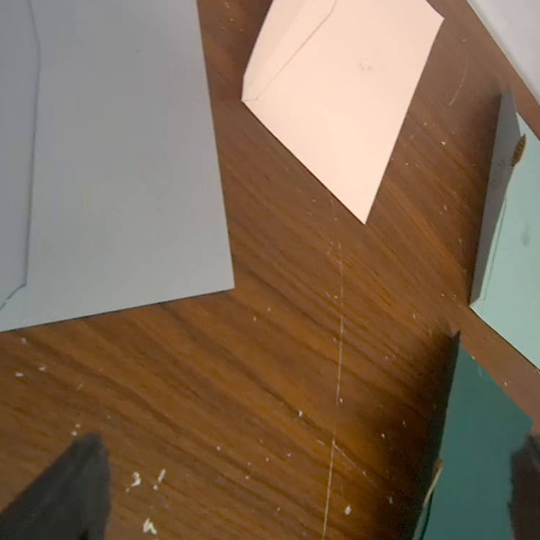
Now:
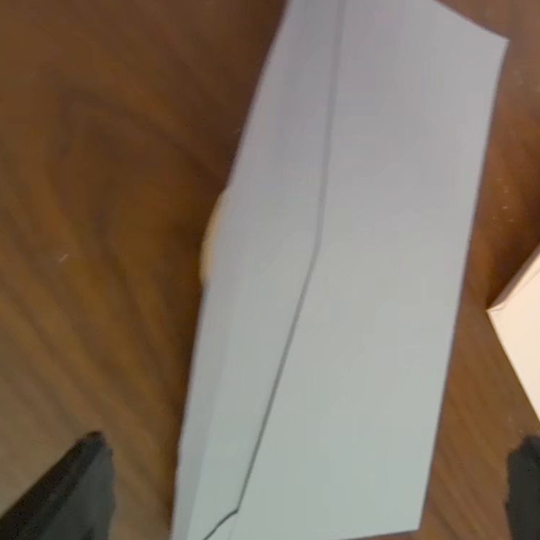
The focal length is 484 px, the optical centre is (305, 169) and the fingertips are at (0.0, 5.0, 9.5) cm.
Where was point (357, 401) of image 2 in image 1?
[130, 181]
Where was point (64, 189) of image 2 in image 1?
out of view
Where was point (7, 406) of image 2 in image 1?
out of view
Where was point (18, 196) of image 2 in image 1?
out of view
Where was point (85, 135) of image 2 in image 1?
out of view
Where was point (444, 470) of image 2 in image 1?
[245, 236]
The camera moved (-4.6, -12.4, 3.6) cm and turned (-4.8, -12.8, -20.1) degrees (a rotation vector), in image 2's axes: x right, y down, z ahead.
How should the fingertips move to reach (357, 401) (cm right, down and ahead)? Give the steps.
Same point in image 1: (130, 181)
Lens distortion: small
With the camera's turn undone = (130, 181) rotated by (4.8, 12.8, 20.1) degrees = (255, 102)
Shift in y = 102 - 401 = -299 px
Pixels from centre = 102 - 169 = -67 px
Depth = (focal length * move down - pixels from centre * move ahead) / shift = (484 * (-12.4) - (-67) * 3.6) / (-299) = (-6001.6 - (-241.2)) / (-299) = -5760.4 / (-299) = 19.3 cm
Right of the camera ≈ 2.0 cm
Down from the camera ≈ 8.6 cm
From the fingertips = (right, down, depth) - fingertips = (2.0, 8.6, 19.3) - (0.0, 5.0, 9.5) = (2.0, 3.6, 9.8) cm
Between the fingers? no
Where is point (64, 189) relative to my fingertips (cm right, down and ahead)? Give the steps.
Same point in image 1: out of view, so can't triangulate
Estimated depth ≈ 14.7 cm
Right of the camera = (x - centre x) * depth / focal length = (64 - 305) * 14.7 / 484 = -7.3 cm
Down from the camera = (y - centre y) * depth / focal length = (189 - 169) * 14.7 / 484 = 0.6 cm
From the fingertips = (right, down, depth) - fingertips = (-7.3, 0.6, 14.7) - (0.0, 5.0, 9.5) = (-7.3, -4.4, 5.2) cm
Between the fingers? no
